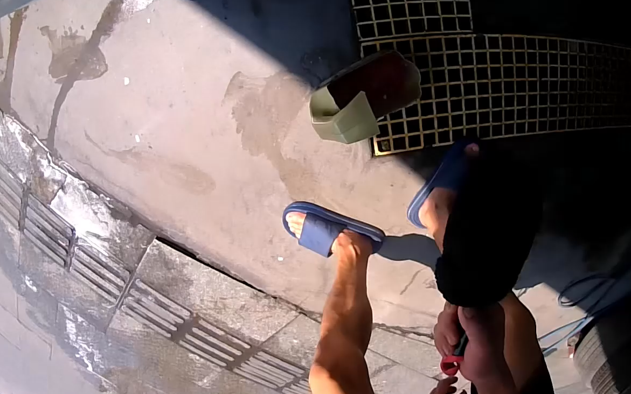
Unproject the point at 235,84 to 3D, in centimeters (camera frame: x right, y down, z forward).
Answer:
(-18.4, -25.7, 70.8)

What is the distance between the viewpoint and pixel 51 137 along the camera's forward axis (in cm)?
81.2

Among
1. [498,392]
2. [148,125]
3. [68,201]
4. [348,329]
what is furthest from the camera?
[68,201]

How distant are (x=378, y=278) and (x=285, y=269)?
32.0 cm

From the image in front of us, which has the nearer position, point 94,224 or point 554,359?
point 94,224

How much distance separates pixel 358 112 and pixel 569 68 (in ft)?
2.165

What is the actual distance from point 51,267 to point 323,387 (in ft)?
4.215

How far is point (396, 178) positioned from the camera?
2.655 ft

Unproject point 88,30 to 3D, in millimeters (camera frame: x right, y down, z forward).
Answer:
(-594, -441, 625)

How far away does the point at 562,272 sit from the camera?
39.47 inches

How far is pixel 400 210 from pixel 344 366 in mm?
461

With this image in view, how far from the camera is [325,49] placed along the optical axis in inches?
25.98

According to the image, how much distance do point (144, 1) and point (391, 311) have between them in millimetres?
1260

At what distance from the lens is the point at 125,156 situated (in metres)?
0.838

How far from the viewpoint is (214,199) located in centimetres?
89.2

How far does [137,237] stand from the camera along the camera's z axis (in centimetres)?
101.5

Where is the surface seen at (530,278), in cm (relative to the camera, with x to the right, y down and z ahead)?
(79.2, 29.0, 100.8)

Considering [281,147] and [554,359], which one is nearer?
[281,147]

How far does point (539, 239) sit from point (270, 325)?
1.040 metres

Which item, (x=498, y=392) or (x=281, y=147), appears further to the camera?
(x=281, y=147)

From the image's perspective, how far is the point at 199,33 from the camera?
2.115 feet

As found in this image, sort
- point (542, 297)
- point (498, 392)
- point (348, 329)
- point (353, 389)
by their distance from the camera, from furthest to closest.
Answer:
point (542, 297), point (348, 329), point (353, 389), point (498, 392)

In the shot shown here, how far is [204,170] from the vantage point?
2.747ft
